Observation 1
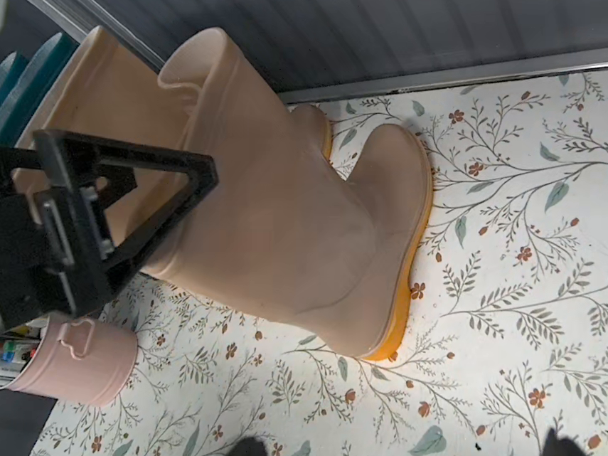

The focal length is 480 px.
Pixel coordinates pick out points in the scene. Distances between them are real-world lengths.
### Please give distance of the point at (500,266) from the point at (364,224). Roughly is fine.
13cm.

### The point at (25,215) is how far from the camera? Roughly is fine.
21cm.

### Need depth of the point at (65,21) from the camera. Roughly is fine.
77cm.

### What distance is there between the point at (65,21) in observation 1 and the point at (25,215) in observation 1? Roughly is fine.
67cm.

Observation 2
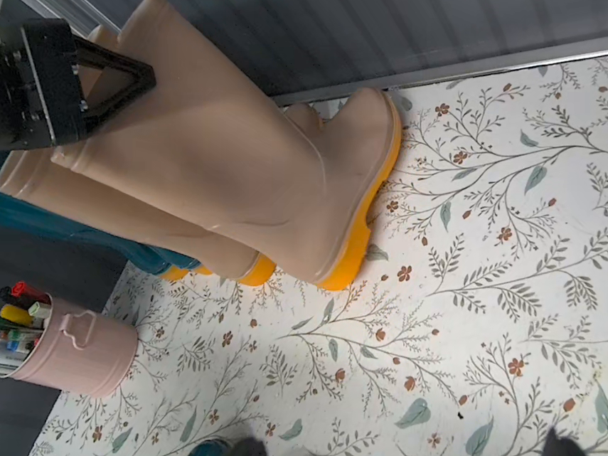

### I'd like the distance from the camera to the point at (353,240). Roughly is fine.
49cm.

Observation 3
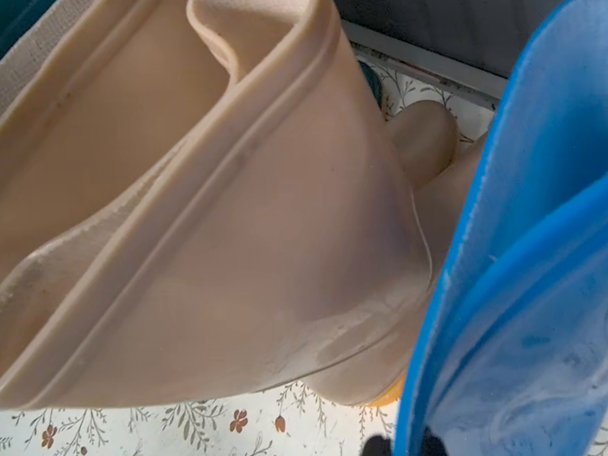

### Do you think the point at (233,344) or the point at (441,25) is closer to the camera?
The point at (233,344).

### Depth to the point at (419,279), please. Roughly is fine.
28cm.

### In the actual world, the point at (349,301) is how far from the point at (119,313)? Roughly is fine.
10cm.

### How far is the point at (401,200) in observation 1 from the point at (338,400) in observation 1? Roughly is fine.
19cm.

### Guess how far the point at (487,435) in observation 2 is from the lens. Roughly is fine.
36cm.

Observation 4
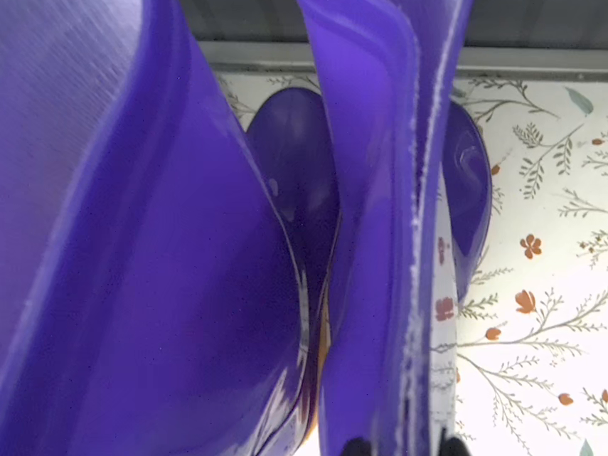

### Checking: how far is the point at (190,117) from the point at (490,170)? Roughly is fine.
28cm.

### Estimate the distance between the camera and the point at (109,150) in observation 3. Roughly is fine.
24cm.

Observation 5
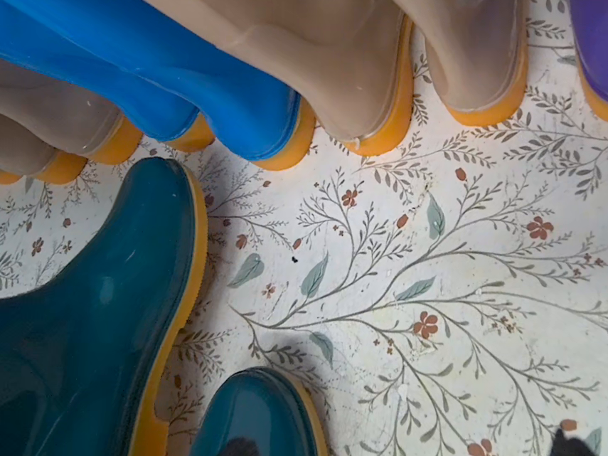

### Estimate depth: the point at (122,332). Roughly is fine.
33cm.

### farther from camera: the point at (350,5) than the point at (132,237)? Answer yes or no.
No.

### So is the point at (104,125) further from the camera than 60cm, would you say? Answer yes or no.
No.

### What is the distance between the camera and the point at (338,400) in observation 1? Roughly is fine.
46cm.

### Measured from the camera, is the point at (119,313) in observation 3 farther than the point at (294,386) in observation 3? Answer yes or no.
No.

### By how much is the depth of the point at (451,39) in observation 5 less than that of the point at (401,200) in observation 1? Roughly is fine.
25cm.

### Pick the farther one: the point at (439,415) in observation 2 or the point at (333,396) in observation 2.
The point at (333,396) in observation 2.

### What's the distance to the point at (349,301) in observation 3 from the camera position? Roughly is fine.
23cm.

